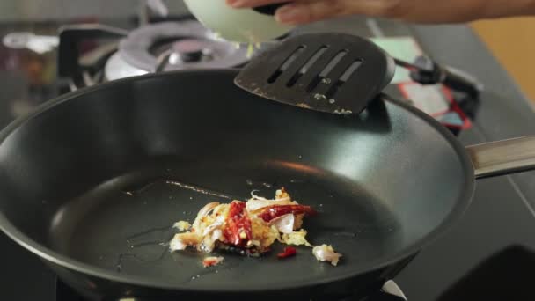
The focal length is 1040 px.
(1) what depth is the chopped garlic @ (296, 238) at
In cm, please.
Solution: The scene depth at the chopped garlic @ (296, 238) is 59 centimeters.
(2) Estimate the distance between the camera and the burner cap. In cm, please.
Solution: The camera sees the burner cap at a depth of 74 centimeters.
(3) Which sits closer to the camera, the spot at (509, 84) or the dried red chili @ (238, 224), in this frame?
Solution: Comparing the spot at (509, 84) with the dried red chili @ (238, 224), the nearer to the camera is the dried red chili @ (238, 224).
